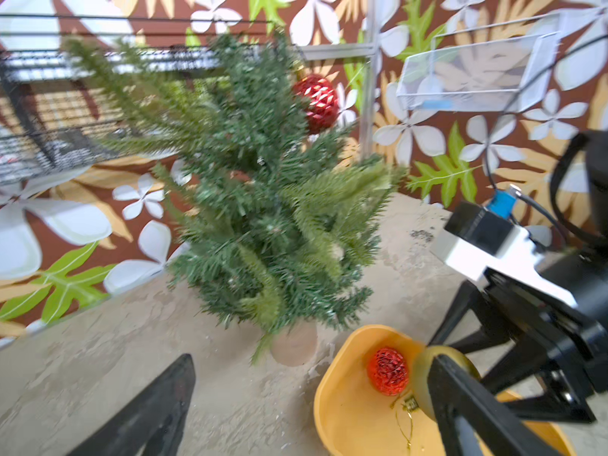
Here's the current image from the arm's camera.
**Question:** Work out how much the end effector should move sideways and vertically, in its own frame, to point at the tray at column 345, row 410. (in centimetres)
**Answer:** Right by 4.2 cm / down by 26.8 cm.

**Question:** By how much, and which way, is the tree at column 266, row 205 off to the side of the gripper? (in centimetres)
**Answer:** Left by 4.4 cm.

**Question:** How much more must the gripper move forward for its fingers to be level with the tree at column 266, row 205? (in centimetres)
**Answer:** 15.7 cm.

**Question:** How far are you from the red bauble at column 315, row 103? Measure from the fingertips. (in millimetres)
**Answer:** 215 mm.

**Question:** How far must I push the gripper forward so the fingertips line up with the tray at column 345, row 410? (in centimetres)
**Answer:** 13.5 cm.

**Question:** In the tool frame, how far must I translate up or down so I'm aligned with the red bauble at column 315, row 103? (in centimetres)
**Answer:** Up by 7.5 cm.

